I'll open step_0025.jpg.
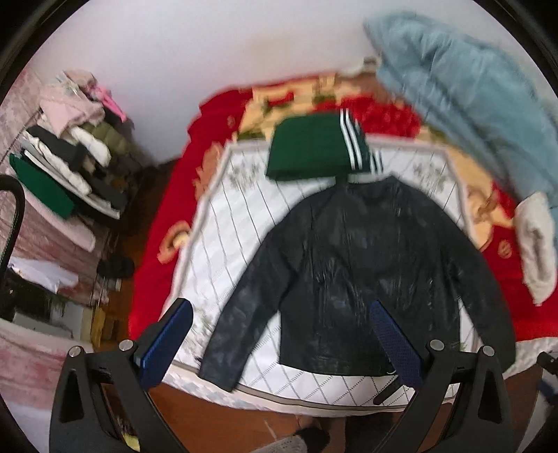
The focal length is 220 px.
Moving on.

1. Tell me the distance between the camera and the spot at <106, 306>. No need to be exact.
117 cm.
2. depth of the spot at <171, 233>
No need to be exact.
77 cm.
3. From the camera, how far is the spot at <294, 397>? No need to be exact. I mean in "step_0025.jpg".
36 cm.
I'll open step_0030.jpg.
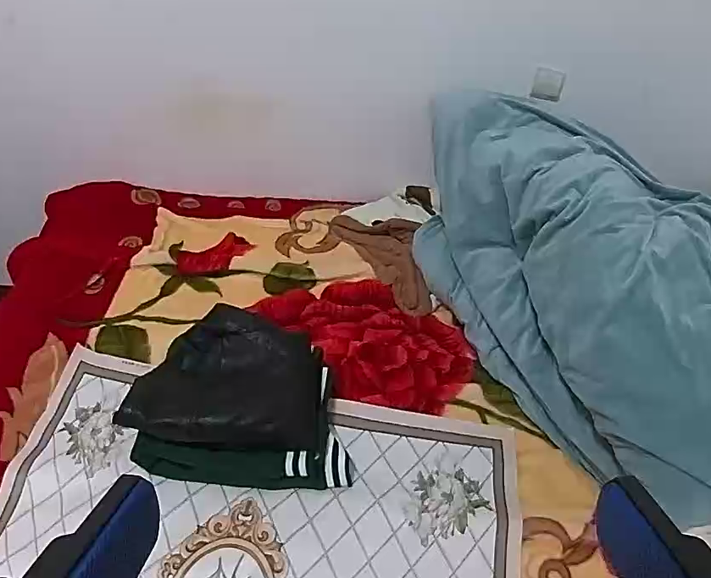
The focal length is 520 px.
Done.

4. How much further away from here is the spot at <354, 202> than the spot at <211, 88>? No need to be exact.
28 cm.
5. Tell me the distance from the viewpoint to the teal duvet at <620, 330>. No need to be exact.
97 cm.
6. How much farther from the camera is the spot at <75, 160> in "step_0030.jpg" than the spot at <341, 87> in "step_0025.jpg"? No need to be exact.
51 cm.
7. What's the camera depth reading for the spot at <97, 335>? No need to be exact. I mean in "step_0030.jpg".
117 cm.
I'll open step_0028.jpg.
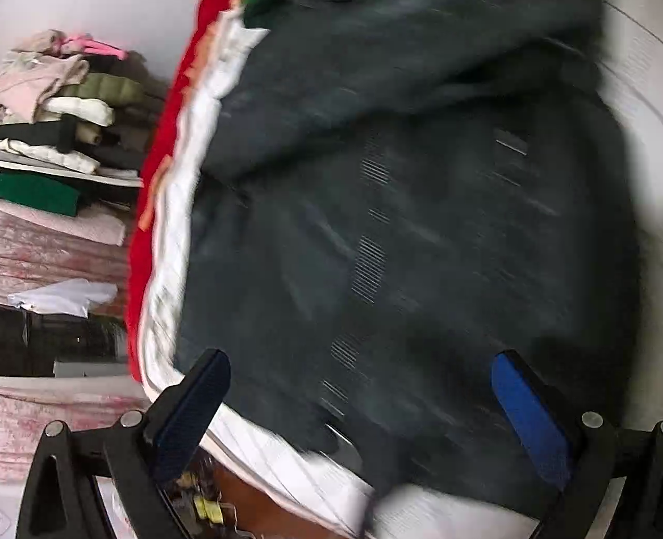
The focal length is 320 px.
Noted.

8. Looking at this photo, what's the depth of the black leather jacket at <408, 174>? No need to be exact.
19 cm.
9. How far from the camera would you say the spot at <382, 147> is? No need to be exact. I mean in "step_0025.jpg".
65 cm.
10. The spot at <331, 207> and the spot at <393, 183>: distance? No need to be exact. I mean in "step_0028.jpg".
6 cm.
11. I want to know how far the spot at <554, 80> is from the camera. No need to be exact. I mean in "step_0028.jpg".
13 cm.
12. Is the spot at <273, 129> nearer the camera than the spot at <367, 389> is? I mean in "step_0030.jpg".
No.
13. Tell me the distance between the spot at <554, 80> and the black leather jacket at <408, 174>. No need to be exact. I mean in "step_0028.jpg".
12 cm.
